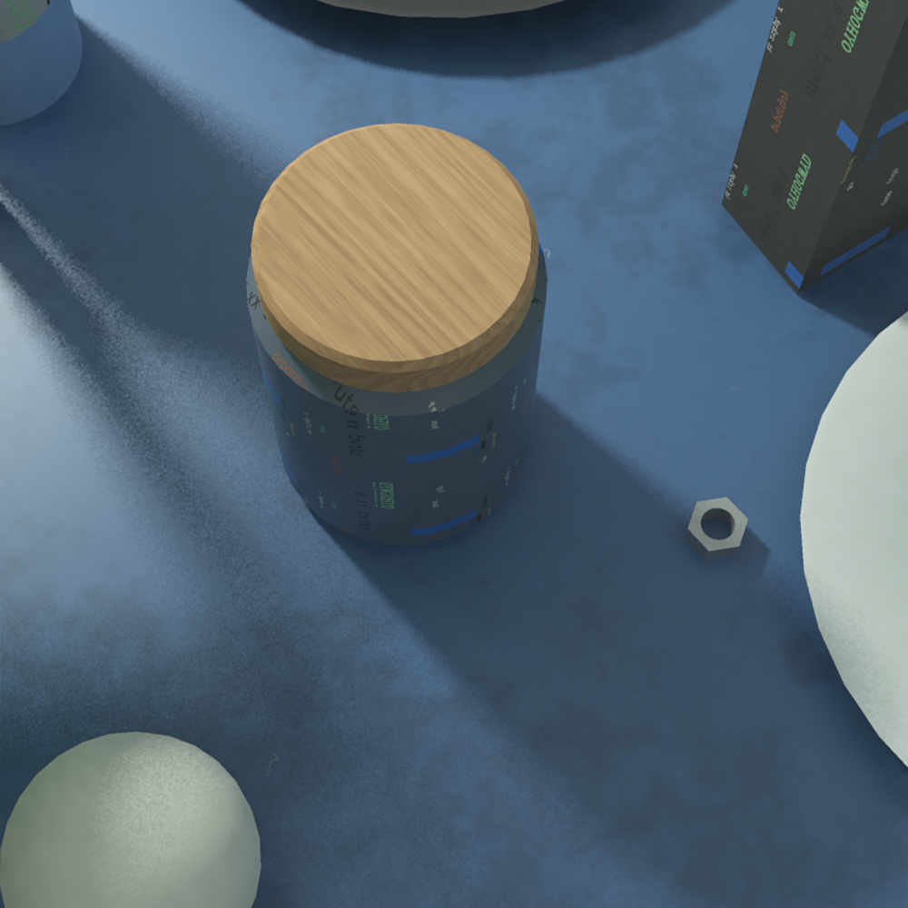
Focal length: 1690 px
For my lab report, what is the width of the jar at <399, 330> (metres)? No need to be exact. Answer in JSON.
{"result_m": 0.08}

Who is nearer to the camera, the ball at <131, 830> or the nut at <723, 514>? Answer in JSON.
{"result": "ball"}

Need depth of the jar at <399, 330> from the camera. Use metres. No need to be exact. Answer in JSON.
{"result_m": 0.41}

